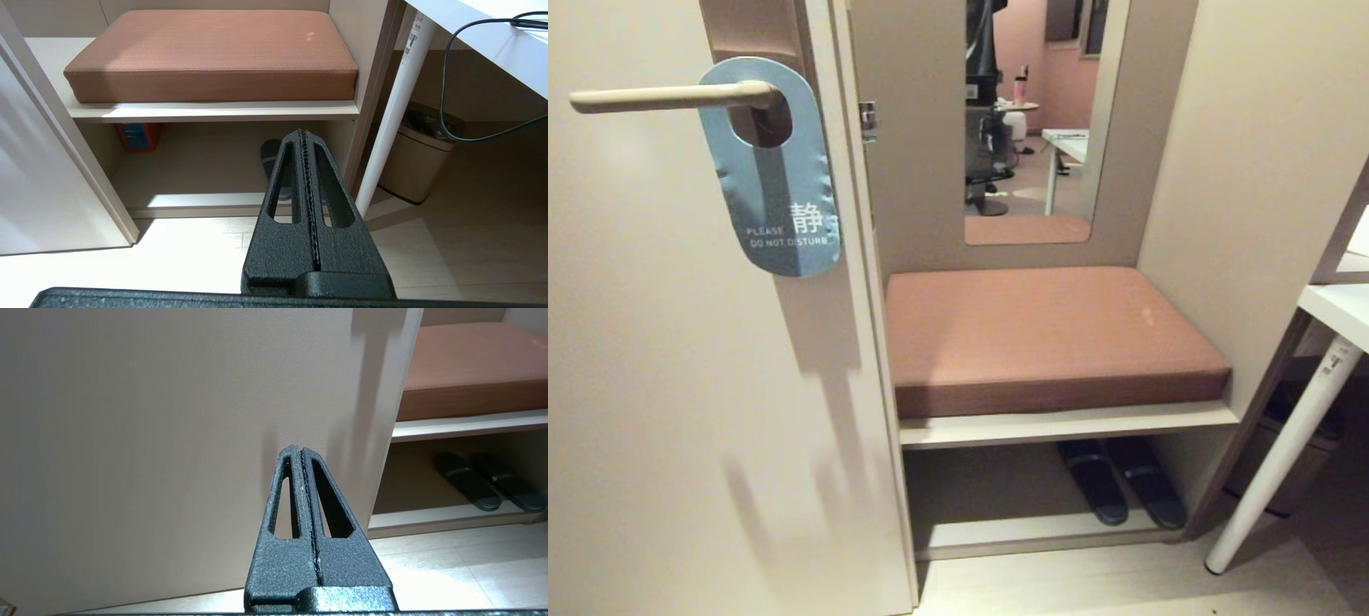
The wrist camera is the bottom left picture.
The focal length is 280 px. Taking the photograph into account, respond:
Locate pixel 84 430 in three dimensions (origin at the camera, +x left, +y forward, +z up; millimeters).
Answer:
(302, 443, 56)

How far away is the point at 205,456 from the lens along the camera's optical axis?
1.651 ft

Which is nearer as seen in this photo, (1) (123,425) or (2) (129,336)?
(2) (129,336)

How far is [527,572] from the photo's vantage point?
32.26 inches

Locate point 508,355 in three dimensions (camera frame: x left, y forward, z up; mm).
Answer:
(-616, 730, 288)

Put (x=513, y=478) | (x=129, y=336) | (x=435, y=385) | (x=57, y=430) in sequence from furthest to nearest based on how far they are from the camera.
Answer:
(x=513, y=478)
(x=435, y=385)
(x=57, y=430)
(x=129, y=336)

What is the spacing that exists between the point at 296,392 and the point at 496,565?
2.824 feet

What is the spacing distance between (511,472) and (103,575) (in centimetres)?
131.9

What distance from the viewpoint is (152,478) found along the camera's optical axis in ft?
1.709

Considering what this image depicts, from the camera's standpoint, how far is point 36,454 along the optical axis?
0.461 m

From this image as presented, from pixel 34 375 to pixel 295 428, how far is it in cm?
38.7

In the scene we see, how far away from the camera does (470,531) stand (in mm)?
921

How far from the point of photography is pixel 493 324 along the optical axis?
931 mm

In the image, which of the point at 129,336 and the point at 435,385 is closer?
the point at 129,336

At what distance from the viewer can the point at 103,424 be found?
44.0 centimetres

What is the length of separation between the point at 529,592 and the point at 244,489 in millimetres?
862

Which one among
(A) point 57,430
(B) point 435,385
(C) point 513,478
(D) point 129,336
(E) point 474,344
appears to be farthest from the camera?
(C) point 513,478

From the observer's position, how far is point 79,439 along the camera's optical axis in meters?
0.452

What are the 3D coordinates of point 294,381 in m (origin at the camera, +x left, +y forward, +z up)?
(-0.030, 0.432, 0.129)

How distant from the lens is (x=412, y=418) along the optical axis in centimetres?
67.6

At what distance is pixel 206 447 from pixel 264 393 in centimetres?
14.0

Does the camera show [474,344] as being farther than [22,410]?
Yes

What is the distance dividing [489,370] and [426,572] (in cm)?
57.7
